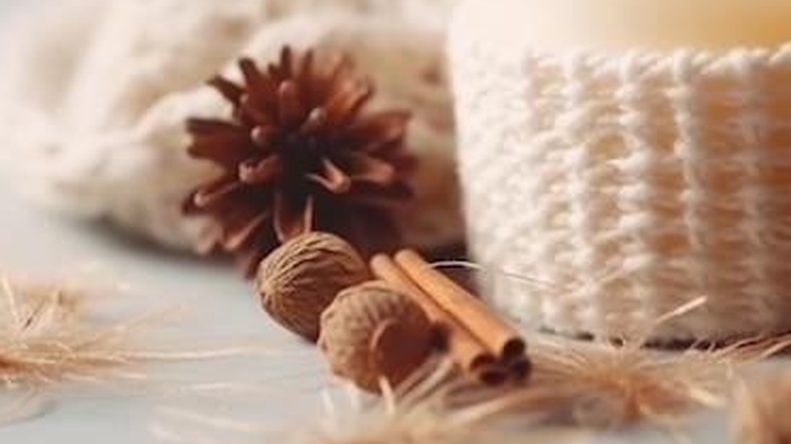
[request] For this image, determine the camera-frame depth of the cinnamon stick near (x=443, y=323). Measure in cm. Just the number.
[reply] 50.0
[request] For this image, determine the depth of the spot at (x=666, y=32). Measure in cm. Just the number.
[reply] 51.2
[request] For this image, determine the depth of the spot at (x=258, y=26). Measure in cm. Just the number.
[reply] 60.3
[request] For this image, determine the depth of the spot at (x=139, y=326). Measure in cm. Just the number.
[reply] 53.5
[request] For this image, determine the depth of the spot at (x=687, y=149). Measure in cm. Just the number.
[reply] 50.9
